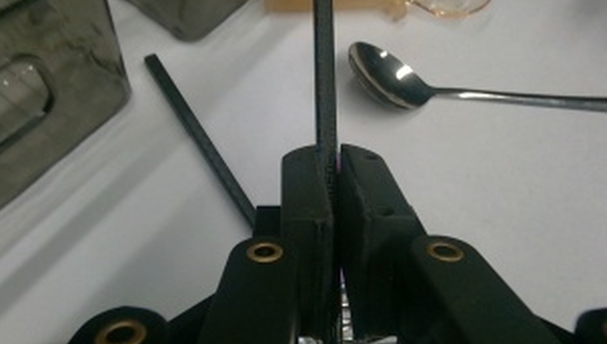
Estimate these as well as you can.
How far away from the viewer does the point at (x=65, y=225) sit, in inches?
roughly 6.6 in
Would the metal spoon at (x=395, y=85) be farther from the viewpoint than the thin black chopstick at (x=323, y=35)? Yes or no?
yes
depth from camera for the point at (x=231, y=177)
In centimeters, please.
roughly 18.7 cm
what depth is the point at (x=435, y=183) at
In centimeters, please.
roughly 20.5 cm
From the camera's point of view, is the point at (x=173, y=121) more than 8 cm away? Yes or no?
yes
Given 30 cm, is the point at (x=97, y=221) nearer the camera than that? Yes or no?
yes
